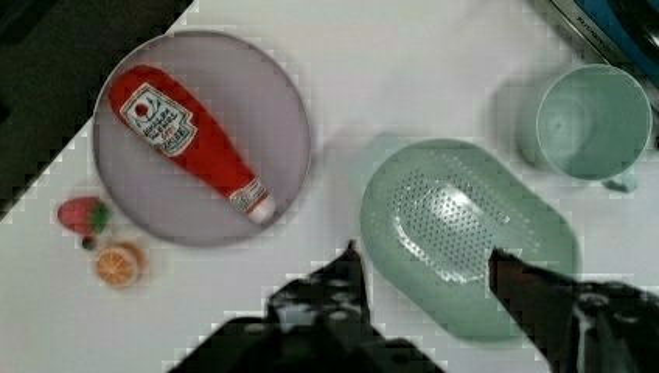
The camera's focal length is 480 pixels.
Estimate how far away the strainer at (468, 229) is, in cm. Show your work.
Real size ≈ 17.6 cm
Endpoints: (409, 297), (513, 178)
Apparent size = √((513 - 409)² + (297 - 178)²) = 158 px
Depth = focal length × real size / apparent size = 480 × 17.6 / 158 = 53.5 cm
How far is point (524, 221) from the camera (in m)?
0.529
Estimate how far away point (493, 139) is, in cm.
58.0
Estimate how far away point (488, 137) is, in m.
0.580
